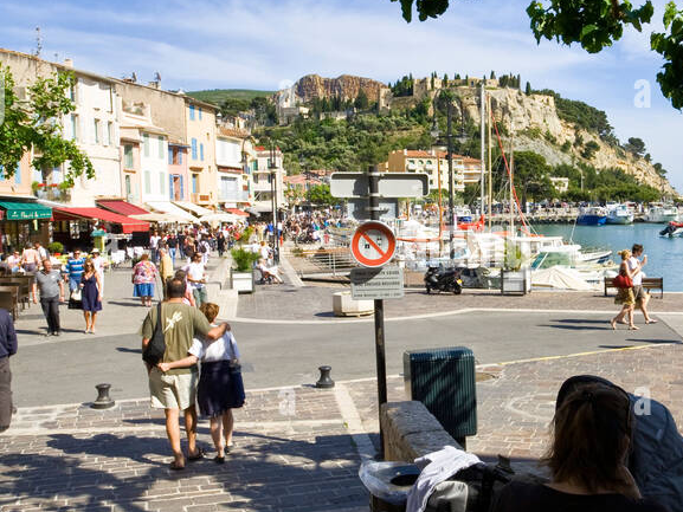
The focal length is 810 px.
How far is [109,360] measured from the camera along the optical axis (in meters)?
14.6

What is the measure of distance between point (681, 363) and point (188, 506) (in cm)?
829

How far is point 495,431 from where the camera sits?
8511 millimetres

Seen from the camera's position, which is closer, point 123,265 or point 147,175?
point 123,265

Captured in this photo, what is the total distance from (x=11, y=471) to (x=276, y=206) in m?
40.1

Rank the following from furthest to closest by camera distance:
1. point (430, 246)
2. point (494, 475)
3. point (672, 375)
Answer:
1. point (430, 246)
2. point (672, 375)
3. point (494, 475)

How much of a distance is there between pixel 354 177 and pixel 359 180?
2.2 inches

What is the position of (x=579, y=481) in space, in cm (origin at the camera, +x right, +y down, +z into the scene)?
(75, 72, 244)

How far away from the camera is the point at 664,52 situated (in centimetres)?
635

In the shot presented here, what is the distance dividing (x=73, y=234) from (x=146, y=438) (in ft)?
121

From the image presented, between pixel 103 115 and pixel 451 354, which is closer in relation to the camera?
pixel 451 354

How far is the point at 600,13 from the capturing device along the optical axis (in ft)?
20.6

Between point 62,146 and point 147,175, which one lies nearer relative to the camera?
point 62,146

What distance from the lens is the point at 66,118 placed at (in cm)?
4650

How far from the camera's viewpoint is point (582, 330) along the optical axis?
1609cm

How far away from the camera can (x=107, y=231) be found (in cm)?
4796

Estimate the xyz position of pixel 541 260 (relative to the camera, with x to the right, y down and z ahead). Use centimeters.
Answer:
(778, 20, 3058)

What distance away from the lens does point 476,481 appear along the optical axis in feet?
11.5

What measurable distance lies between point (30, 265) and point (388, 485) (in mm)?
21450

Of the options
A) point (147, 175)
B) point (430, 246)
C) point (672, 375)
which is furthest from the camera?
point (147, 175)

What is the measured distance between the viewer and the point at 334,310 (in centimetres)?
2039

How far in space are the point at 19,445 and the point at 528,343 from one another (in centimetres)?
878

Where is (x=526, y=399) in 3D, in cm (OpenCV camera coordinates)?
(236, 183, 998)
